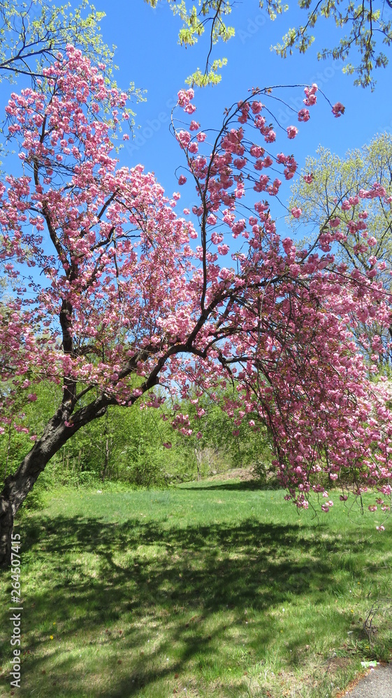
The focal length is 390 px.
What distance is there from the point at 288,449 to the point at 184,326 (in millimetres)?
2610

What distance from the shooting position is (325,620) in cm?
420

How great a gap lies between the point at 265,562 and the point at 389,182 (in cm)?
1978

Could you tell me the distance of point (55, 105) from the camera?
770 centimetres

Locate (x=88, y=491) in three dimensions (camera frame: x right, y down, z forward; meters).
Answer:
(-4.41, 5.85, 15.91)

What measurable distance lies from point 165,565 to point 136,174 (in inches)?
294

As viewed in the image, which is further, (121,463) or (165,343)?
(121,463)

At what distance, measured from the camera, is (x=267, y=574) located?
19.6ft

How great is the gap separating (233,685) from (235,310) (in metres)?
4.20

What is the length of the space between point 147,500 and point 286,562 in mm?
6719

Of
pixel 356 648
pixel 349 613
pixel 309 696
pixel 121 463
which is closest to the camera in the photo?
pixel 309 696

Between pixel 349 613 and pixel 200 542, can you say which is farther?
pixel 200 542

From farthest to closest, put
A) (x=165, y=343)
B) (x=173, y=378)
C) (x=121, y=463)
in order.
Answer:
1. (x=121, y=463)
2. (x=173, y=378)
3. (x=165, y=343)

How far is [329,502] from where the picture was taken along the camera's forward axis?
684cm

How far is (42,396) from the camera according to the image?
609 inches

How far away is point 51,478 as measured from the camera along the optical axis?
1389cm

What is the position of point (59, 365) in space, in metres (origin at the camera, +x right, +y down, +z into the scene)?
(-2.38, 0.29, 6.77)

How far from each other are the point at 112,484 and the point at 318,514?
10.5 m

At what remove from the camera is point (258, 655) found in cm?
370

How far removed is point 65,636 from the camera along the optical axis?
4.49 metres

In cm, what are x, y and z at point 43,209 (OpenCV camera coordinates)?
(-291, -268, 742)

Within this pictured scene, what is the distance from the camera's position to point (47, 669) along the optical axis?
152 inches

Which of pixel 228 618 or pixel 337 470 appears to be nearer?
pixel 228 618
